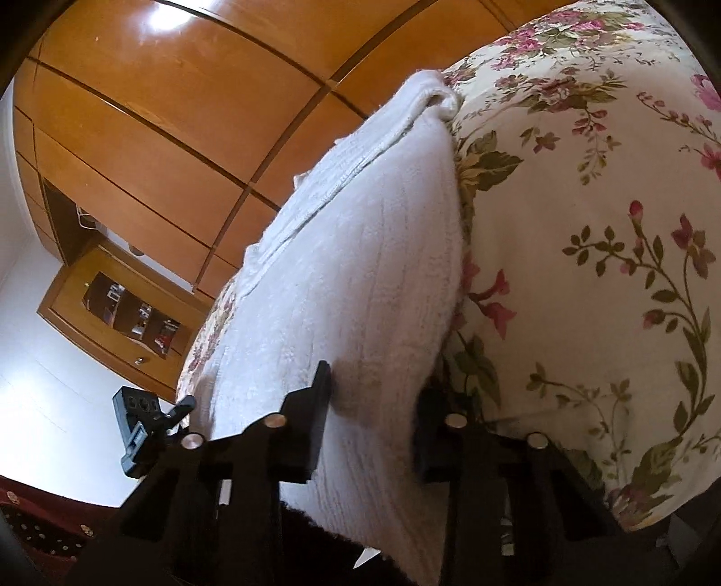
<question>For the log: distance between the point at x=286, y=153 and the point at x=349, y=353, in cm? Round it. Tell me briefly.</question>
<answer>About 66 centimeters apart.</answer>
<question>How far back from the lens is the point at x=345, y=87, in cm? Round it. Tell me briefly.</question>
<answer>Approximately 45 centimeters.</answer>
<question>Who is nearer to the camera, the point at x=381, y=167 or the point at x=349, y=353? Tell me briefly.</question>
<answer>The point at x=349, y=353 is nearer.</answer>
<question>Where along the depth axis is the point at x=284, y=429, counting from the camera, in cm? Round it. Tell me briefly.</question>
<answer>Somewhere near 7 centimeters.</answer>
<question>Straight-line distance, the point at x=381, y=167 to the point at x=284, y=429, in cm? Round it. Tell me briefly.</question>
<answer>Straight line: 21 centimeters.</answer>
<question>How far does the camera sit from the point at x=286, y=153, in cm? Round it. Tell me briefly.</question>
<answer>About 61 centimeters from the camera.</answer>
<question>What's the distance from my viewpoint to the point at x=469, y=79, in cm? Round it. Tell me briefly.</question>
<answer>The point at x=469, y=79 sits about 22 centimeters away.</answer>
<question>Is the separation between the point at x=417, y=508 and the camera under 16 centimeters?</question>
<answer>Yes.</answer>
